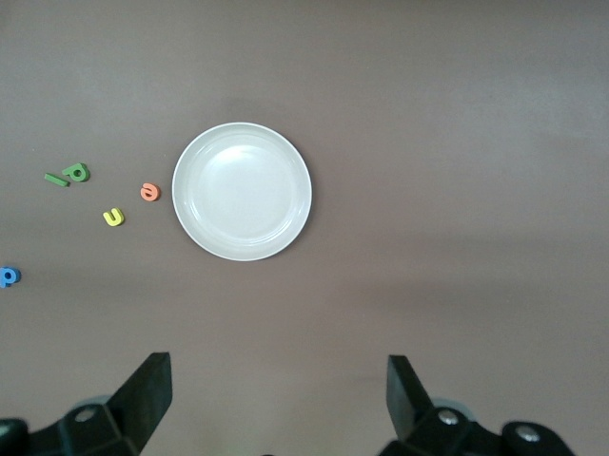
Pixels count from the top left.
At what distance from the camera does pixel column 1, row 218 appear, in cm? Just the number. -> 55.6
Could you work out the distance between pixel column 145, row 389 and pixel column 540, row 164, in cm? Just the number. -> 59.5
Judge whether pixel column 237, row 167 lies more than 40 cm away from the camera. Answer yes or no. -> Yes.
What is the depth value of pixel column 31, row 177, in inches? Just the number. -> 21.4
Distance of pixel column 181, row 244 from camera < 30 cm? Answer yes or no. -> No.
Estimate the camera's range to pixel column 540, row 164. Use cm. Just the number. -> 53.9
